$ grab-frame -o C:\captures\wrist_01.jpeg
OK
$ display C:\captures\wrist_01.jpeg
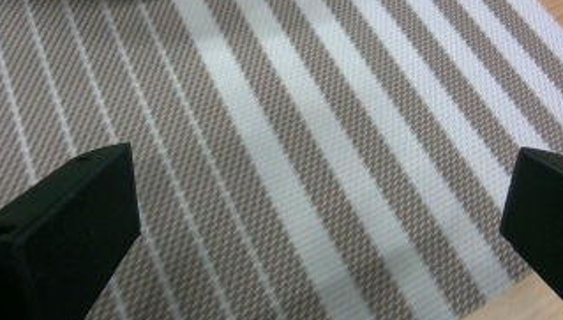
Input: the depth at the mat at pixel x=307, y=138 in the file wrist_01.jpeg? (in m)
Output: Around 0.13 m.
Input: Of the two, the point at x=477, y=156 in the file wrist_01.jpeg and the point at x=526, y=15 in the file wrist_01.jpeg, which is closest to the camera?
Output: The point at x=477, y=156 in the file wrist_01.jpeg.
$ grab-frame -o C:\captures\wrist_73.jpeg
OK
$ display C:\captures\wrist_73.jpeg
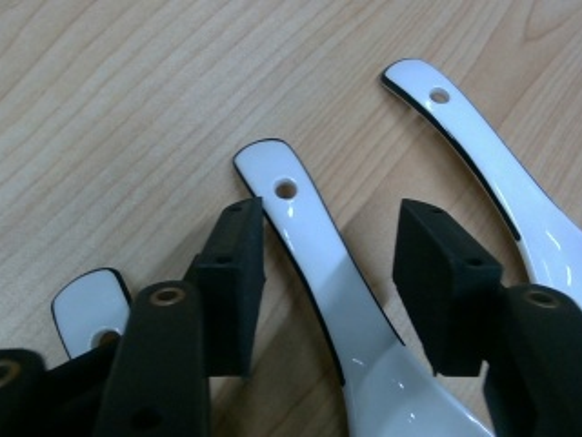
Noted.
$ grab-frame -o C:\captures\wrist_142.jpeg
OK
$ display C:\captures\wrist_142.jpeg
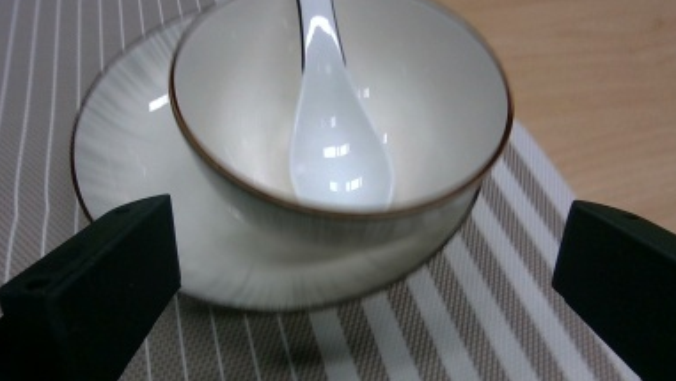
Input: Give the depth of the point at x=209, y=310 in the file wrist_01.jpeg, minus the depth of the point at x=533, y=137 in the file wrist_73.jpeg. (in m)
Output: -0.03 m.
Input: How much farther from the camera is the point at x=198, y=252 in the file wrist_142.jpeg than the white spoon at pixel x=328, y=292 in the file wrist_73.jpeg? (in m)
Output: 0.05 m.
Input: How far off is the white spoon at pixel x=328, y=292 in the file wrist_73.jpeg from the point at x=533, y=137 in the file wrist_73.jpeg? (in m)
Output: Around 0.09 m.
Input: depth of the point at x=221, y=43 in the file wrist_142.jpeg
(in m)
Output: Around 0.15 m.
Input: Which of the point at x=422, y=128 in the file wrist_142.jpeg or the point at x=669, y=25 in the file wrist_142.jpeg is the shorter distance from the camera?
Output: The point at x=422, y=128 in the file wrist_142.jpeg.
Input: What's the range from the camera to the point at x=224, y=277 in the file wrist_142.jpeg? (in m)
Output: Around 0.14 m.
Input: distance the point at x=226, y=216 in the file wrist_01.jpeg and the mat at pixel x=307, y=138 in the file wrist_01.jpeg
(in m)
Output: Around 0.04 m.
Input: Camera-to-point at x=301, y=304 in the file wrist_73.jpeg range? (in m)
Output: Around 0.11 m.
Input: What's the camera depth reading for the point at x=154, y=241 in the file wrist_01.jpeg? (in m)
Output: Around 0.11 m.
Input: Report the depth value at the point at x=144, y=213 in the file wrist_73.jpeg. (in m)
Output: Around 0.11 m.
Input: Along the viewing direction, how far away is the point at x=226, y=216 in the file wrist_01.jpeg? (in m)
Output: Around 0.12 m.
